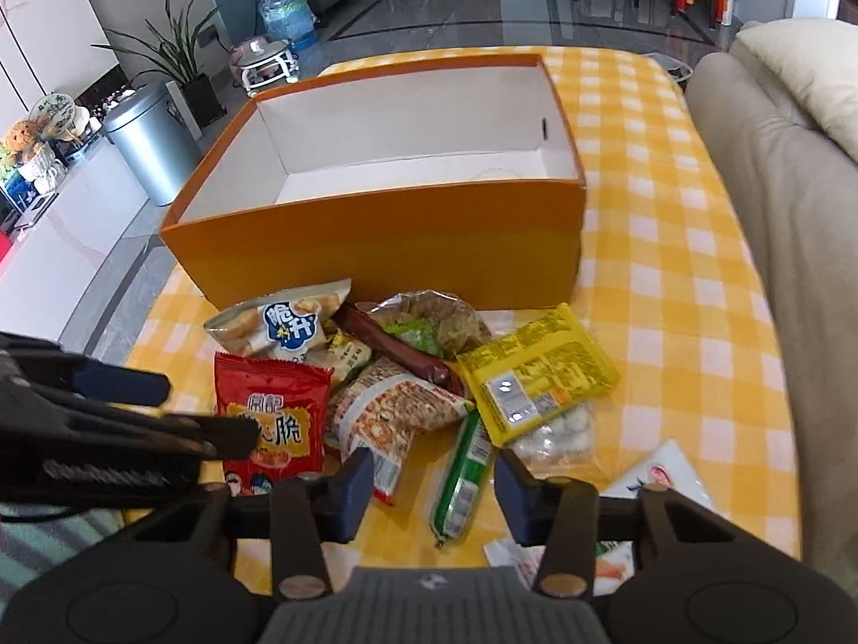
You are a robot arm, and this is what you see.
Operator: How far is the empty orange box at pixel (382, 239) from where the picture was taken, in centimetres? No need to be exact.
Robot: 27 cm.
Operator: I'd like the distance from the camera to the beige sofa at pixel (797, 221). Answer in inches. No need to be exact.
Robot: 15 in.
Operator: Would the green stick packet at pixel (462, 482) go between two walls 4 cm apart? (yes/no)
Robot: Yes.
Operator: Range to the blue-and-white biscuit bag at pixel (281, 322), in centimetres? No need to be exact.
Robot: 27 cm.
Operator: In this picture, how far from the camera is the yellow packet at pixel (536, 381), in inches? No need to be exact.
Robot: 11 in.
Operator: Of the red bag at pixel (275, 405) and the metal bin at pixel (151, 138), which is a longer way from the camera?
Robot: The metal bin.
